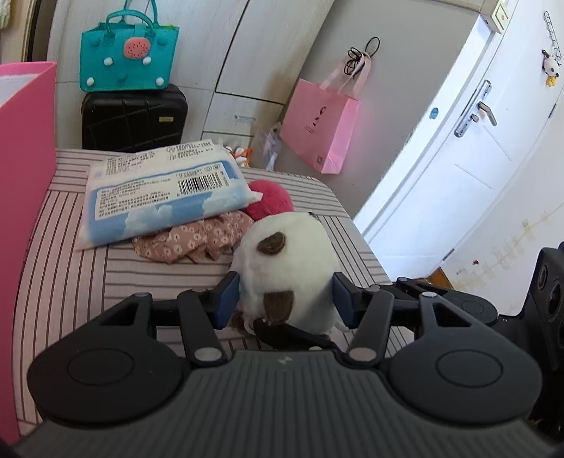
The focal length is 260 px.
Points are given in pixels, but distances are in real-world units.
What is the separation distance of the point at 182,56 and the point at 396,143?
0.788m

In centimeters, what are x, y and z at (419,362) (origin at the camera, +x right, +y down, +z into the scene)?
(3.4, 3.6, 5.2)

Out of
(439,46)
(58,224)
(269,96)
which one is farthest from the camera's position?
(269,96)

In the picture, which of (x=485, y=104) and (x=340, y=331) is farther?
(x=485, y=104)

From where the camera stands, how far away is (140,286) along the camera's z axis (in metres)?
0.162

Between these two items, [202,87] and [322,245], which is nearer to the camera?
[322,245]

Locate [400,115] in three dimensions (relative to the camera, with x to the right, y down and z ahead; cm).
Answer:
(32.7, -28.7, 65.3)

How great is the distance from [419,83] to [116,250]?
76.1 centimetres

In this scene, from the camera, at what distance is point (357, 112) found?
0.772m

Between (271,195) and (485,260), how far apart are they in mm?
1526

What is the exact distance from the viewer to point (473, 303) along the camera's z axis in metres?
0.140

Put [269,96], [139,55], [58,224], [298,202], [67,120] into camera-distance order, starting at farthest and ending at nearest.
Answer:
[269,96]
[67,120]
[139,55]
[298,202]
[58,224]

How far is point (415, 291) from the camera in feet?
0.552

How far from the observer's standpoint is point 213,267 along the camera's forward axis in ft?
0.665

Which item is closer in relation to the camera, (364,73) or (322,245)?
(322,245)

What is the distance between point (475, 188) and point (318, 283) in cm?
114.4

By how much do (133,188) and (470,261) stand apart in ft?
5.454

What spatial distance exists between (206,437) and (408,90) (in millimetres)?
799

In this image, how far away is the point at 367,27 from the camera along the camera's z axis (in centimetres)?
73.3

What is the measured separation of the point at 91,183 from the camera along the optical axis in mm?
178

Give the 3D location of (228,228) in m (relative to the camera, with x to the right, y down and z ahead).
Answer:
(-0.041, 0.008, 0.194)

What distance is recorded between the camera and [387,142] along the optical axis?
694 millimetres

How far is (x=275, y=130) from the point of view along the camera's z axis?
3.697ft
